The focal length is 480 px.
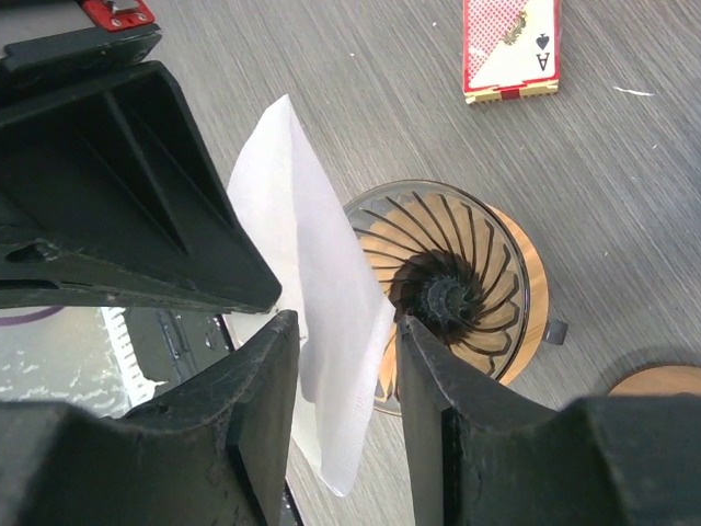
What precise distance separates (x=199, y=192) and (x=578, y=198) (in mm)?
278

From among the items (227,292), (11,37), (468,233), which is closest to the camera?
(11,37)

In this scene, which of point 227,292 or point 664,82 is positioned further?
point 664,82

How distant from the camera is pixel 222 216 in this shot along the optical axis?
15.1cm

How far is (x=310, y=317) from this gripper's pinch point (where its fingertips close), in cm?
1.4

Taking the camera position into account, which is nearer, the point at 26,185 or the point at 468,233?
the point at 26,185

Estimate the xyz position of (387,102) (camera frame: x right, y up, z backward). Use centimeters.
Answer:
(3.1, 13.3, -39.5)

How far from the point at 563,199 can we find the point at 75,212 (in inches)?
12.30

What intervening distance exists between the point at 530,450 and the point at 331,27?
44.3 cm

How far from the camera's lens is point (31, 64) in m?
0.092

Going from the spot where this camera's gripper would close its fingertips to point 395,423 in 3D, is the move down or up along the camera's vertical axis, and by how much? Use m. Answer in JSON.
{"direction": "down", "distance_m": 0.105}

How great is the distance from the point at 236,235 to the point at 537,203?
0.847 ft

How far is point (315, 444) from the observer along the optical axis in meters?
0.154

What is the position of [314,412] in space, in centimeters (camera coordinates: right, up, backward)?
(-1.2, -4.9, -15.4)

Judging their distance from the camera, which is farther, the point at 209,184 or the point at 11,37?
the point at 209,184

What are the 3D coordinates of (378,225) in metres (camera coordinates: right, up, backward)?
(0.015, 0.020, -0.249)

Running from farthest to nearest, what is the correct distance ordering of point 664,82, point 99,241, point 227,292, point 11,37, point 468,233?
1. point 664,82
2. point 468,233
3. point 227,292
4. point 99,241
5. point 11,37

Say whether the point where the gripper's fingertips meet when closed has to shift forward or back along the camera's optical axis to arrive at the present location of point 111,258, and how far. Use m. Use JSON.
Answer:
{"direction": "back", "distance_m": 0.039}

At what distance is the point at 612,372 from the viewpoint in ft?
1.028

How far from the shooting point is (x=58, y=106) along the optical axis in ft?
0.342

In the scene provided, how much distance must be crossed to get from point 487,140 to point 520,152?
2.6 cm

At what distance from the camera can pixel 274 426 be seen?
4.08 inches

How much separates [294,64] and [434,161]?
0.167 metres

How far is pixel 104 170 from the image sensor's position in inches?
4.89

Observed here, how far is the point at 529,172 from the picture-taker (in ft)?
1.136

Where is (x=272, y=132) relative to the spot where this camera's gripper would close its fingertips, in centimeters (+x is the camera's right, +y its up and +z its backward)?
(-2.4, 6.2, -0.3)

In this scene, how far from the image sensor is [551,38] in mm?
329
